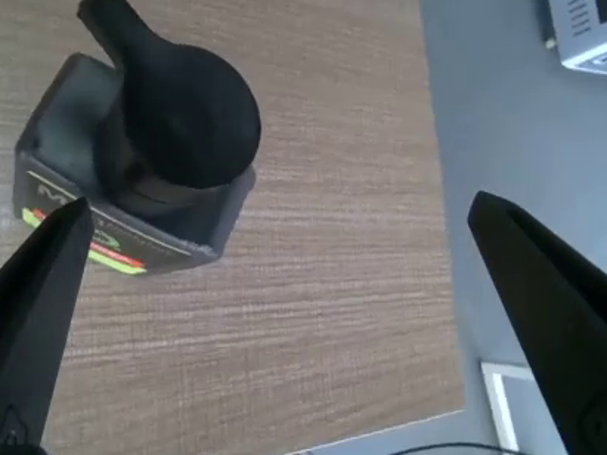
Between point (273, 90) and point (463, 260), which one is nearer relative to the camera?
point (273, 90)

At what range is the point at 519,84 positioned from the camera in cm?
178.0

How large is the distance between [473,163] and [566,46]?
0.644 metres

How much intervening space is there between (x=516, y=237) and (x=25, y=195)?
128mm

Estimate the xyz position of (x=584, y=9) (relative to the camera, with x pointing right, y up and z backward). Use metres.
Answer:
(0.948, 0.746, -1.793)

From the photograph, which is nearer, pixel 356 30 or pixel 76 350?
pixel 76 350

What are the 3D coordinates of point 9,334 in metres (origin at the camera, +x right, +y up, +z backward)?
(-0.048, -0.018, -0.073)

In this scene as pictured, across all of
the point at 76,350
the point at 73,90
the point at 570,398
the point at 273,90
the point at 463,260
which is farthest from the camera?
the point at 463,260

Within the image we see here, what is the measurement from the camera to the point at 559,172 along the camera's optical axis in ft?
6.079

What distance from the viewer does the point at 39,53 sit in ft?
0.674

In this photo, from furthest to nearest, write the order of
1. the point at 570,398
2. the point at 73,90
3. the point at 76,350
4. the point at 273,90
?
1. the point at 273,90
2. the point at 76,350
3. the point at 73,90
4. the point at 570,398

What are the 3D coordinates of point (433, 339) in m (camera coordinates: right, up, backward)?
(0.081, -0.071, -0.317)

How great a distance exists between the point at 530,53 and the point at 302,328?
1884mm

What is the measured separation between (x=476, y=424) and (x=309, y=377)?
4.818 feet

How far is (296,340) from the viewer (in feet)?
0.854

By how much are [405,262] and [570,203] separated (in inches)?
70.74

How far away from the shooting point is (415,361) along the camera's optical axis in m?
0.306

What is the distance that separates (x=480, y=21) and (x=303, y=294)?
5.595ft

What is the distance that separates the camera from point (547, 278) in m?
0.097

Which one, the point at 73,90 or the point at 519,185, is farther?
the point at 519,185

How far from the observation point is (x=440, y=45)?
158.0 cm

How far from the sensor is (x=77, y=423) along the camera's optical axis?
193mm

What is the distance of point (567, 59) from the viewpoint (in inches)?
74.07
